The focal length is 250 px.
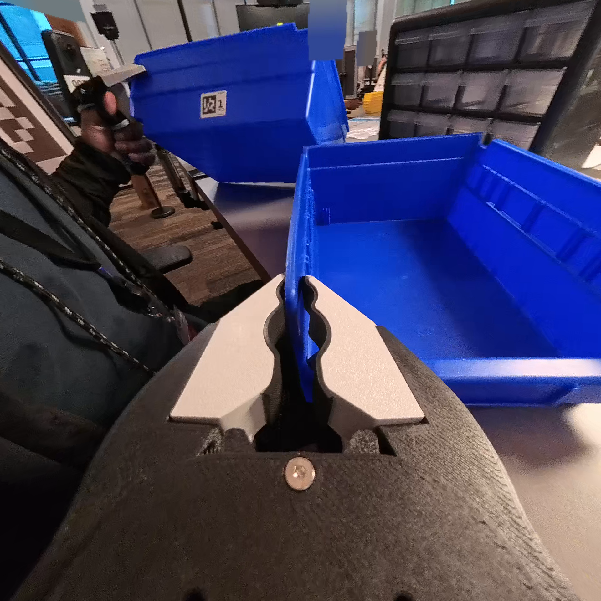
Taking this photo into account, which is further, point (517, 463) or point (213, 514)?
point (517, 463)

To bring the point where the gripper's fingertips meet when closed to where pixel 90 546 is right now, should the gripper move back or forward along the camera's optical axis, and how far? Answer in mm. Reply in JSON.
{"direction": "back", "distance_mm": 112}

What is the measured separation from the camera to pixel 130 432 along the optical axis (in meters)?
0.060

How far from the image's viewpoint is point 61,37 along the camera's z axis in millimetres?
379

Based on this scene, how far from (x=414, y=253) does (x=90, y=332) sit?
33.8 centimetres

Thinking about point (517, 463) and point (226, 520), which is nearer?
point (226, 520)

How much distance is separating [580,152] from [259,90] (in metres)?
0.433

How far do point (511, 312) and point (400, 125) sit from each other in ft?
1.239

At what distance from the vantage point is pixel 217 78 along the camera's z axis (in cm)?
32.8

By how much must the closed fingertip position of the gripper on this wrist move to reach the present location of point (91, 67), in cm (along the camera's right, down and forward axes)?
(-35.6, -38.4, 27.9)

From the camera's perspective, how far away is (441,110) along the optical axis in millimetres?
372

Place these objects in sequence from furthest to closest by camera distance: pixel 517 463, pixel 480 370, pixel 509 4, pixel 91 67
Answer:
pixel 91 67 > pixel 509 4 > pixel 517 463 > pixel 480 370

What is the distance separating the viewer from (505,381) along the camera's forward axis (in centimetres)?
12.3

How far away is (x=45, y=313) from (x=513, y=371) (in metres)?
0.300

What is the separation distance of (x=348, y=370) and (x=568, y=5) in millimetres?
411

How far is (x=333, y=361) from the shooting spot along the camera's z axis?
0.081m

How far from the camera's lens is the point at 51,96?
11.195 ft

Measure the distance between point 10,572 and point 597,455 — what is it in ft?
1.109

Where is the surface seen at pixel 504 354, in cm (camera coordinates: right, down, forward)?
(16.1, 4.3, 19.9)

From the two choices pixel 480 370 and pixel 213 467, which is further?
pixel 480 370

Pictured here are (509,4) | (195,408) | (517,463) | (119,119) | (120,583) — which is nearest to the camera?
(120,583)

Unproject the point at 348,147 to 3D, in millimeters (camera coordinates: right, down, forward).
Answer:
(59, -188, 311)

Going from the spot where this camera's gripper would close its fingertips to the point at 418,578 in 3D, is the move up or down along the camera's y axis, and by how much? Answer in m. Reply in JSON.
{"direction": "down", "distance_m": 0.058}

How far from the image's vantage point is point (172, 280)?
1767 mm

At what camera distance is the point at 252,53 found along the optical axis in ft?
1.015

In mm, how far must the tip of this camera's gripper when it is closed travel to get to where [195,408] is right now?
100

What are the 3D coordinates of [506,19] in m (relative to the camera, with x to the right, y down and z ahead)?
(0.225, -0.306, 0.275)
